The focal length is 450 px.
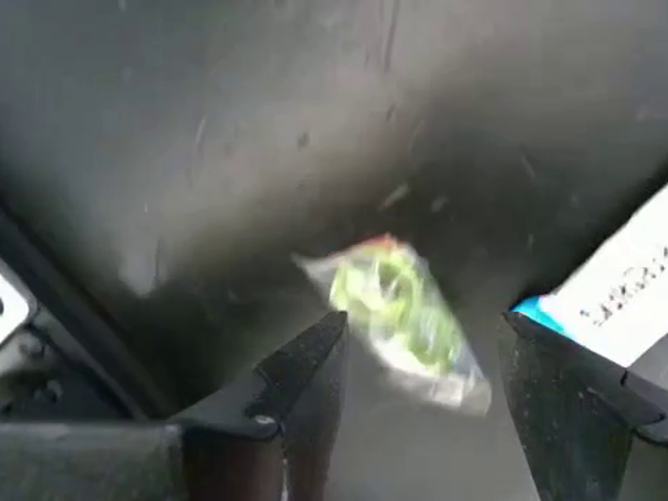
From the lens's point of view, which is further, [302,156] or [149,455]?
[302,156]

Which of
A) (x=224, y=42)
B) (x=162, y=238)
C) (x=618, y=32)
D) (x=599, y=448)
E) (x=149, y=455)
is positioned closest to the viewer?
(x=149, y=455)

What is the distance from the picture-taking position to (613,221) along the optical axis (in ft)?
0.432

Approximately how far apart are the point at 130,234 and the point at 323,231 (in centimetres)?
6.9

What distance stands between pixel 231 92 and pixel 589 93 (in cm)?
10.7

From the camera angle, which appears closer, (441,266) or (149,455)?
(149,455)

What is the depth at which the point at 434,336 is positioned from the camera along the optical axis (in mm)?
147

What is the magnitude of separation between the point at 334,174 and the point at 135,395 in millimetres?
104

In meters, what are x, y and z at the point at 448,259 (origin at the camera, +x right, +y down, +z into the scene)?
(0.037, 0.003, 0.144)

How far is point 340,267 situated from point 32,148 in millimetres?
113

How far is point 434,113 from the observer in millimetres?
133

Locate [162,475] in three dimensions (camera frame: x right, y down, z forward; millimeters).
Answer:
(-14, 19, 38)

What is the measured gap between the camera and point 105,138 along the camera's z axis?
0.155m

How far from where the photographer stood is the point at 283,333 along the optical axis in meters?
0.162

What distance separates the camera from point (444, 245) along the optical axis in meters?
0.143

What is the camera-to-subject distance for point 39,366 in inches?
6.09

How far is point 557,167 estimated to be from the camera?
13.0cm

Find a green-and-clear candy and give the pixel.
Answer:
(397,313)
